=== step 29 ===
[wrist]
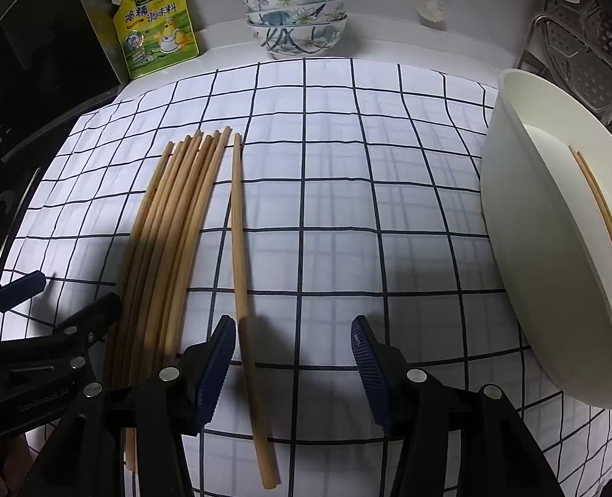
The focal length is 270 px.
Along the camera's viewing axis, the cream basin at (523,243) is 0.105 meters out.
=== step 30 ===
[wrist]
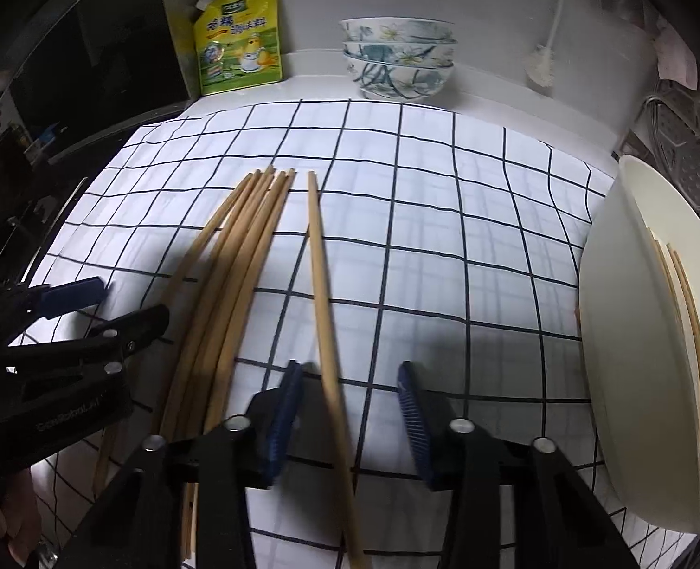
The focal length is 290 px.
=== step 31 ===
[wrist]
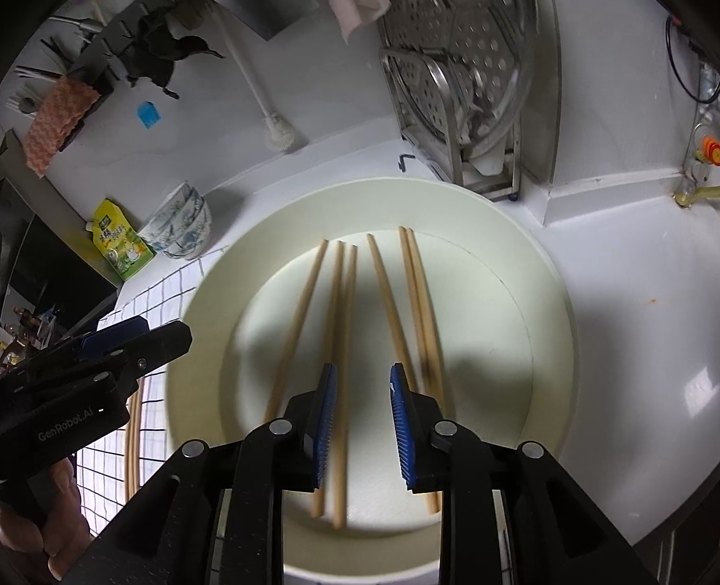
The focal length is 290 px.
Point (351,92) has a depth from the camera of 0.365 meters.
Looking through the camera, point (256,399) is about 0.217 meters away.
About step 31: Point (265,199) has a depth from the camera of 0.440 meters.
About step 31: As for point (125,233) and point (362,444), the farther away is point (125,233).
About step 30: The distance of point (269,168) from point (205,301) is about 0.112 meters.
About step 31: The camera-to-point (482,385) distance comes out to 0.173 meters.
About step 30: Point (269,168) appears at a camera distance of 0.196 meters.
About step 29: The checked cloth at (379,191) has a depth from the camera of 0.173 meters.
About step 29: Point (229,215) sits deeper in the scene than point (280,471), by 0.068 meters.
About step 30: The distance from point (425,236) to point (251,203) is 0.114 meters.
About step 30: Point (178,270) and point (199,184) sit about 0.082 meters from each other.
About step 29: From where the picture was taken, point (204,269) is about 0.150 meters away.
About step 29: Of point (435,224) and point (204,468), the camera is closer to point (204,468).
